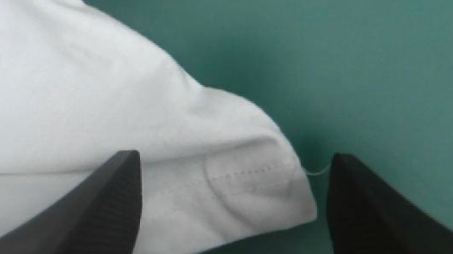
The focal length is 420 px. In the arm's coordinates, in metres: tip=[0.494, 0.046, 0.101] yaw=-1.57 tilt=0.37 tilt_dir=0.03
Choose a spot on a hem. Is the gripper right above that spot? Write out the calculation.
Hem: at (253, 176)
Going straight down, the gripper lands at: (235, 170)
Error right in the picture ≈ 0.006 m
Error up in the picture ≈ -0.002 m
Picture right, in the arm's axes = (cos(yaw), sin(yaw)) = (cos(-1.57), sin(-1.57)) = (0.001, -1.000)
Picture up, in the arm's axes = (-sin(yaw), cos(yaw)) = (1.000, 0.001)
Move = error right · picture right + error up · picture up = 0.006 · (0.001, -1.000) + (-0.002) · (1.000, 0.001) = (-0.002, -0.006) m
Goal = tip + move = (0.494, 0.046) + (-0.002, -0.006) = (0.492, 0.040) m
Distance to move = √((-0.002)² + (-0.006)²) = 0.006 m
Lined up (within 0.02 m)? 0.006 < 0.02, so yes
